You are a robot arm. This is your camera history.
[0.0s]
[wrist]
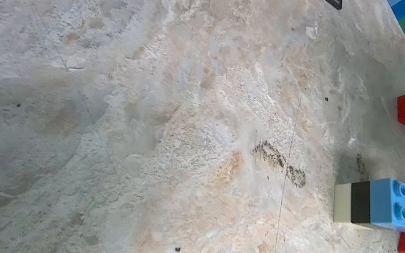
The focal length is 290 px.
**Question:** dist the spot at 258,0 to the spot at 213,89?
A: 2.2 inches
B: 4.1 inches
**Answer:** B

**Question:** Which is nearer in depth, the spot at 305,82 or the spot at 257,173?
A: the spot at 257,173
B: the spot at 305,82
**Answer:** A

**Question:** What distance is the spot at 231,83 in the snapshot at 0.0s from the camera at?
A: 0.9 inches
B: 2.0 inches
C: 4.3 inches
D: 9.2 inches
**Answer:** D

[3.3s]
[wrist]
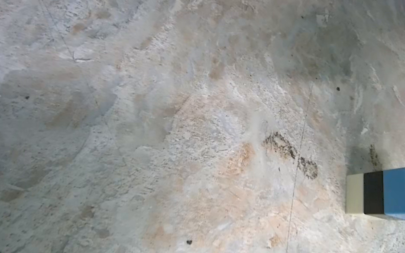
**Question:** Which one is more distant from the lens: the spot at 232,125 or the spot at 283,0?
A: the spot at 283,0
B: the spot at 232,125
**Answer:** A

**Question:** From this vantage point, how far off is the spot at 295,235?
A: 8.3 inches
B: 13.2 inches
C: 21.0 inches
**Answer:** A

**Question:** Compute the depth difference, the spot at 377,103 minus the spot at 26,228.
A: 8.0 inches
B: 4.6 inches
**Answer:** B

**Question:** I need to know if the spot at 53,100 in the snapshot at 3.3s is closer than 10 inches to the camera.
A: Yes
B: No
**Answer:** A

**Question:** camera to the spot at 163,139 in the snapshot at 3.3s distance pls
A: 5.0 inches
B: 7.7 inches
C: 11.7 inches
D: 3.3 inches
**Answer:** B

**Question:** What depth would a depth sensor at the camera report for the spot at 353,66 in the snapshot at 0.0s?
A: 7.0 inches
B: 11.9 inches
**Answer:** B

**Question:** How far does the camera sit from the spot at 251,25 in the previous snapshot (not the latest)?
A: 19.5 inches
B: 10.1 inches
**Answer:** B

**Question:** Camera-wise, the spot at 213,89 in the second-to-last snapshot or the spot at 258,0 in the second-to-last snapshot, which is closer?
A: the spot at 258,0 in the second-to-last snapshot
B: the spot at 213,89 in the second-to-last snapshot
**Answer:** B

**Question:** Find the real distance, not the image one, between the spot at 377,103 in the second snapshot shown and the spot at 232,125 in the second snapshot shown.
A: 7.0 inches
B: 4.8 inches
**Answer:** A

